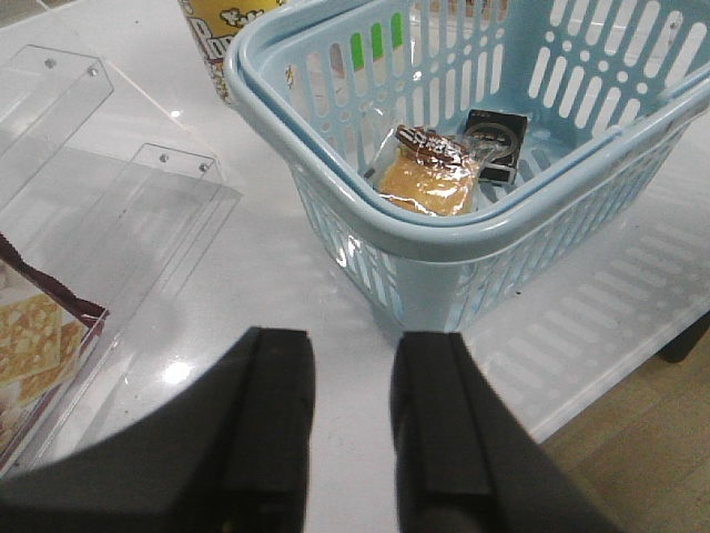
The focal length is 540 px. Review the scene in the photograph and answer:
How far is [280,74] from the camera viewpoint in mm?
375

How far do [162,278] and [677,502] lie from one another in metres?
1.091

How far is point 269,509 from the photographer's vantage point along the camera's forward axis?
71 mm

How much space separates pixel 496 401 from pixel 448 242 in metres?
0.159

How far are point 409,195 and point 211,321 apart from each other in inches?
7.43

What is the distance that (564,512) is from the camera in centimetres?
6.7

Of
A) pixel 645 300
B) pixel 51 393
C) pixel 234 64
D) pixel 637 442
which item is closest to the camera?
pixel 234 64

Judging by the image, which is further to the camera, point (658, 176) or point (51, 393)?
point (658, 176)

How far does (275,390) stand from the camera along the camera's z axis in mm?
92

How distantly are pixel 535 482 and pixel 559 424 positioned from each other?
33.9 cm

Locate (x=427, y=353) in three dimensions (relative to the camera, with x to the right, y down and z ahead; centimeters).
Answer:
(1.4, 2.1, 10.4)

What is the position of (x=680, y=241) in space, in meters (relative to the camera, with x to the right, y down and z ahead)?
(0.270, 0.000, 0.457)

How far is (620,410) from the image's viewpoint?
1.172 metres

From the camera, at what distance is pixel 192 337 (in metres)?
0.434

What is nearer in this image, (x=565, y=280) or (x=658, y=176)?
(x=565, y=280)

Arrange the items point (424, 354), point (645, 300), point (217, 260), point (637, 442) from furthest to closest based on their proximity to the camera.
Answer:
point (637, 442) → point (217, 260) → point (645, 300) → point (424, 354)

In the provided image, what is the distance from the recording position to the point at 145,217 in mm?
514

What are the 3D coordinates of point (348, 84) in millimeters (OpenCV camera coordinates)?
(-5, -121, 422)

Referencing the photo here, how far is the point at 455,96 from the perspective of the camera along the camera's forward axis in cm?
50.8

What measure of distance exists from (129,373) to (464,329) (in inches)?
10.18

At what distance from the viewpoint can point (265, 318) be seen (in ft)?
1.442

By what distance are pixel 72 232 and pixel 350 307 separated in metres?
0.274

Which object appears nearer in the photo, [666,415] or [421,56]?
[421,56]
